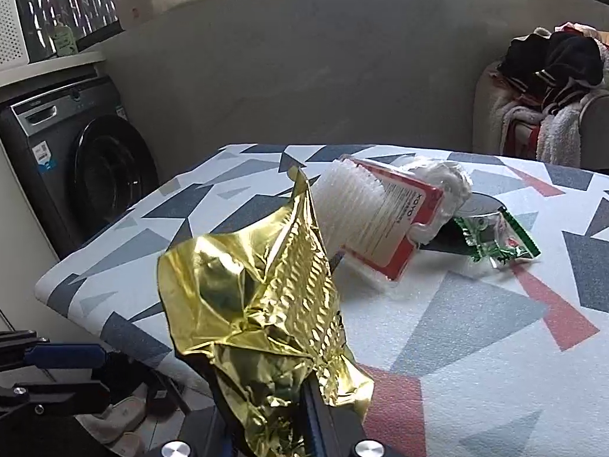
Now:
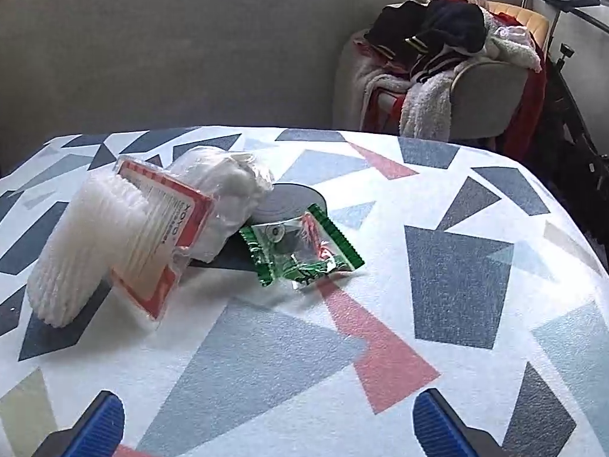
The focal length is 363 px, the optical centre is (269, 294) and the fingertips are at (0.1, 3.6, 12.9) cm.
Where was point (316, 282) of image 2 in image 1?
[509, 263]
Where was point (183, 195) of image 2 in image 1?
[414, 187]
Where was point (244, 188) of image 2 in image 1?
[456, 187]
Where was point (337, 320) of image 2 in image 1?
[527, 290]
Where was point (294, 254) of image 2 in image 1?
[494, 241]
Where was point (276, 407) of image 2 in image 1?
[494, 343]
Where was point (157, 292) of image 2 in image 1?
[394, 259]
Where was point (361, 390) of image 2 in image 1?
[550, 336]
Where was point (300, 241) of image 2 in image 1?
[496, 233]
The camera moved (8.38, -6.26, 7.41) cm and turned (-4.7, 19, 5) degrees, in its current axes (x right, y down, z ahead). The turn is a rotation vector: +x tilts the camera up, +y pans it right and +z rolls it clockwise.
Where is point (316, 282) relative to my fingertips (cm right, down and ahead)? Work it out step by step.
In image 1: (509, 263)
Lens distortion: too large to triangulate
Estimated depth: about 28.4 cm
Right of the camera = (x - centre x) * depth / focal length = (316 - 269) * 28.4 / 363 = 3.7 cm
Down from the camera = (y - centre y) * depth / focal length = (282 - 294) * 28.4 / 363 = -0.9 cm
From the fingertips = (right, down, depth) - fingertips = (3.7, -0.9, 28.4) - (0.1, 3.6, 12.9) = (3.6, -4.5, 15.5) cm
Between the fingers? no
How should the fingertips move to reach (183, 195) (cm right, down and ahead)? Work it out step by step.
In image 1: (414, 187)
Lens distortion: too large to triangulate
Estimated depth: about 26.2 cm
Right of the camera: about -6.5 cm
Down from the camera: about -7.5 cm
From the fingertips = (right, down, depth) - fingertips = (-6.5, -7.5, 26.2) - (0.1, 3.6, 12.9) = (-6.6, -11.1, 13.3) cm
Between the fingers? no
